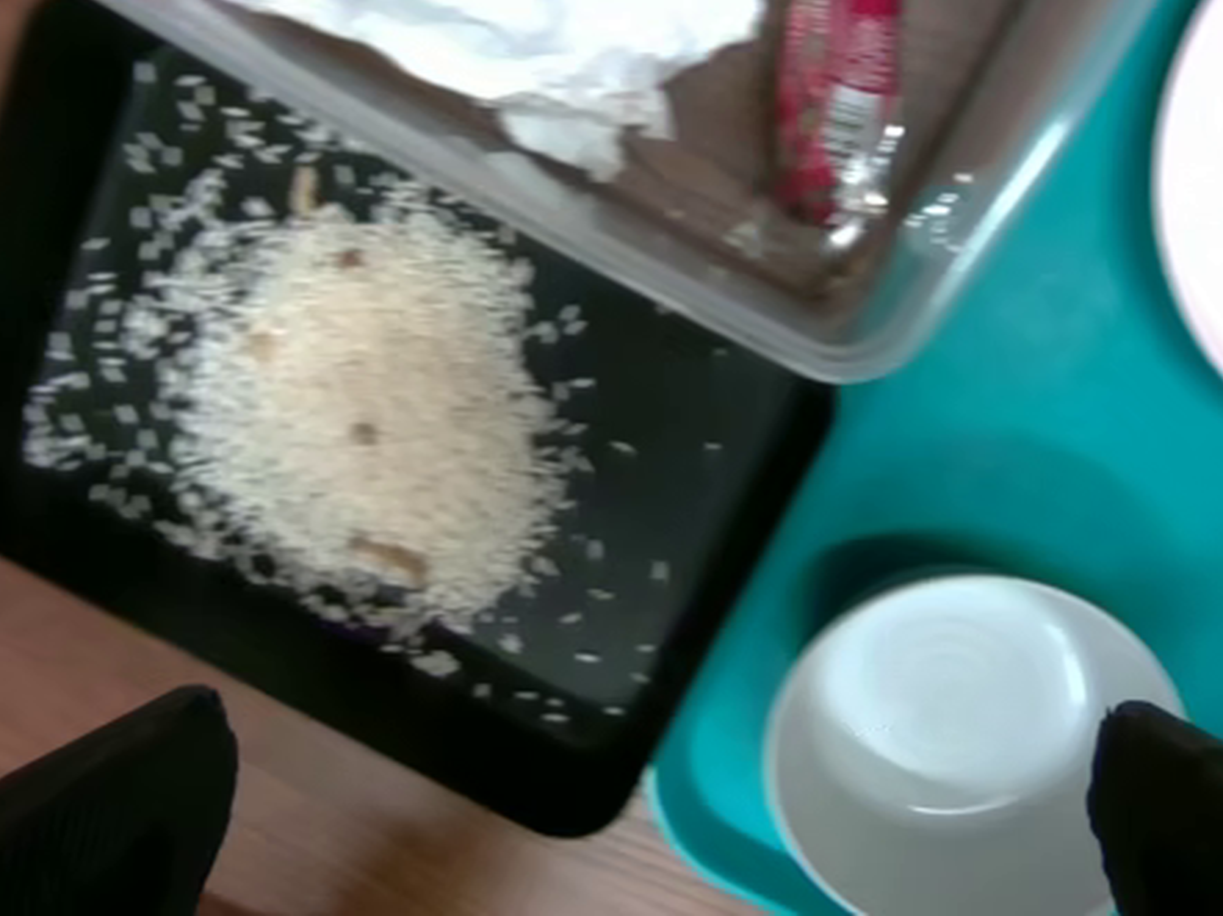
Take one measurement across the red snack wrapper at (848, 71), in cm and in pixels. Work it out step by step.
Real size ≈ 3.3 cm
Edge pixels: (778, 67), (897, 75)
Size in pixels = sqrt((897 - 778)^2 + (75 - 67)^2) = 119 px
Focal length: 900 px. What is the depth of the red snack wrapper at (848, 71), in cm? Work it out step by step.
Depth = focal length * real size / size in pixels = 900 * 3.3 / 119 = 25.0 cm
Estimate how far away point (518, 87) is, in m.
0.256
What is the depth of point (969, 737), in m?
0.310
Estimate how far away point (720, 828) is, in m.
0.325
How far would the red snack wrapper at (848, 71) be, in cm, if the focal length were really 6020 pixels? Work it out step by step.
Depth = focal length * real size / size in pixels = 6020 * 3.3 / 119 = 166.9 cm
